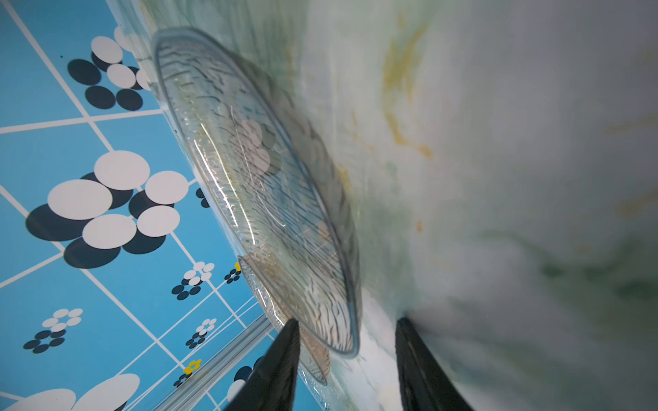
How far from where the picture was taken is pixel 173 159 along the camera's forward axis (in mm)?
360

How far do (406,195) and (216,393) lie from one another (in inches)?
28.14

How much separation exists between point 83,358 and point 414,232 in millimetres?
590

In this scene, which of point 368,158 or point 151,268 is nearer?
point 368,158

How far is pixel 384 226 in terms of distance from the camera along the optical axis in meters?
0.076

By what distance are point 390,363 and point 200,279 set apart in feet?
1.575

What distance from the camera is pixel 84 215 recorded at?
0.311 meters

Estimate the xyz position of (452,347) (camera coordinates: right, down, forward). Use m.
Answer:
(0.039, 0.048, 0.081)

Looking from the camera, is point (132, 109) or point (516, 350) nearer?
point (516, 350)

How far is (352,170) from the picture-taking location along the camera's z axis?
0.072 metres

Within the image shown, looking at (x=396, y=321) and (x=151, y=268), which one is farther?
(x=151, y=268)

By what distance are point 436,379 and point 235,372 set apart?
0.685m

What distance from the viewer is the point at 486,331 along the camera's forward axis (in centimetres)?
6.6

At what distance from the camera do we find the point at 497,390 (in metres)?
0.074

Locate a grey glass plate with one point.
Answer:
(256, 185)

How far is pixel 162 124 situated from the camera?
0.335 metres

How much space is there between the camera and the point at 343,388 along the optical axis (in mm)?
248

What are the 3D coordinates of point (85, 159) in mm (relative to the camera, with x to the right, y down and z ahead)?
(-327, -50, 292)
